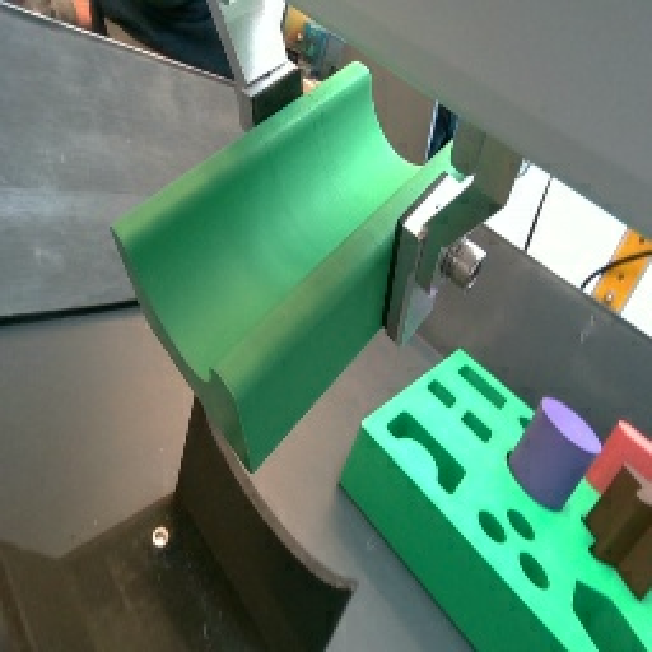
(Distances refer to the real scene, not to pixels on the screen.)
Tell me the distance between pixel column 75, row 110 and pixel column 225, row 543. -> Close to 331 mm.
If you measured from the camera, would pixel column 64, row 449 or pixel column 337, row 192 be closer? -> Going with pixel column 337, row 192.
From this vantage point, how far off is pixel column 225, row 543? -> That's 230 mm.
Q: distance between pixel column 314, row 245 and pixel column 337, row 192? -> ~19 mm
Tell me how far into the scene pixel column 314, row 245 sits, measured from the camera. -> I'd say 124 mm.
